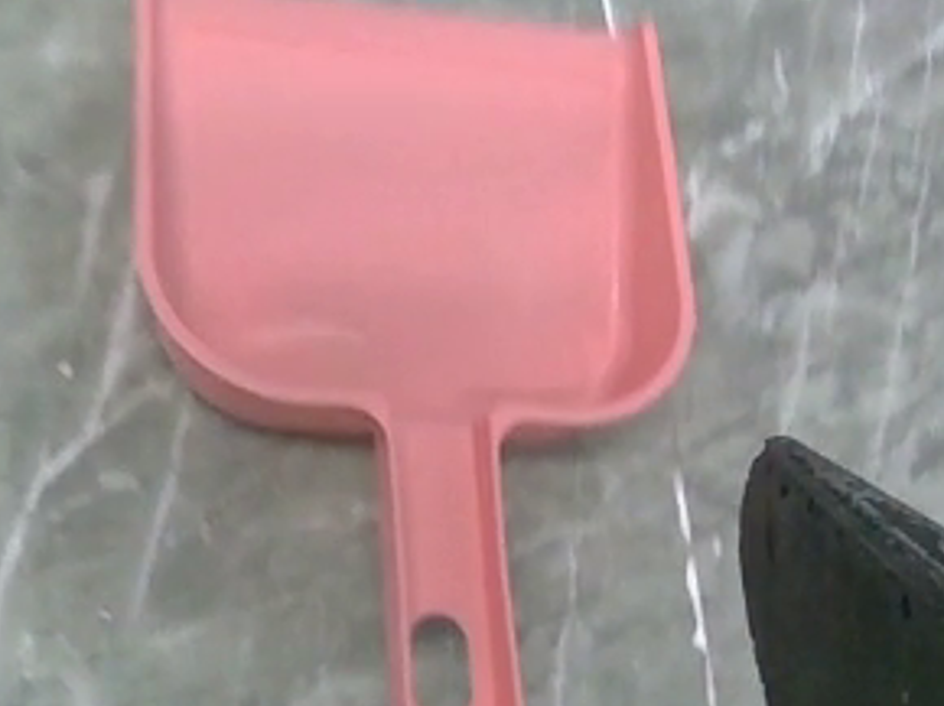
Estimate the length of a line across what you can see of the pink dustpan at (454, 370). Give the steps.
Physical size ≈ 12.4 cm
Endpoints: (177, 365), (675, 374)
Apparent size = sqrt((675 - 177)^2 + (374 - 365)^2) = 498 px
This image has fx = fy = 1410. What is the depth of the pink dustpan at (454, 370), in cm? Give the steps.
Distance from the camera = focal length * physical size / apparent size = 1410 * 12.4 / 498 = 35.1 cm
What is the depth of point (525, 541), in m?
0.353
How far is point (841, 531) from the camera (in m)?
0.115
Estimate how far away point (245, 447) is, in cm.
33.9
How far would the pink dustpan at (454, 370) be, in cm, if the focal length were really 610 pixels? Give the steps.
Distance from the camera = focal length * physical size / apparent size = 610 * 12.4 / 498 = 15.2 cm
